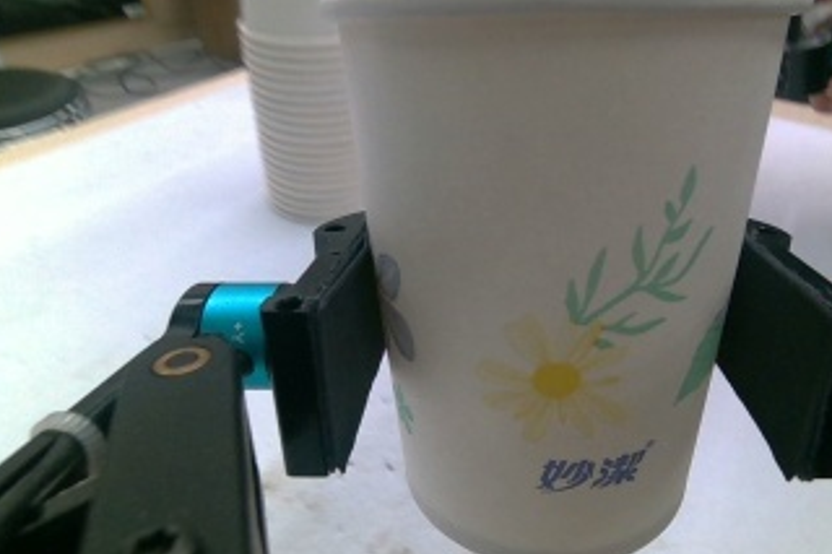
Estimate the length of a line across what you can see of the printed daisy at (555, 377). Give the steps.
Actual size ~ 1.6 cm
Edges: (482, 380), (614, 375)
Size in the image = sqrt((614 - 482)**2 + (380 - 375)**2) = 132 px
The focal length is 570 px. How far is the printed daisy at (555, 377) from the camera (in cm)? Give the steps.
Distance = focal length * actual size / size in the image = 570 * 1.6 / 132 = 6.9 cm
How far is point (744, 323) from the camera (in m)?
0.09
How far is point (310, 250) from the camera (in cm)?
29.5
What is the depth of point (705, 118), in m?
0.06
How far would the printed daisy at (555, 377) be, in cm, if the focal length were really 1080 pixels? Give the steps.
Distance = focal length * actual size / size in the image = 1080 * 1.6 / 132 = 13.1 cm
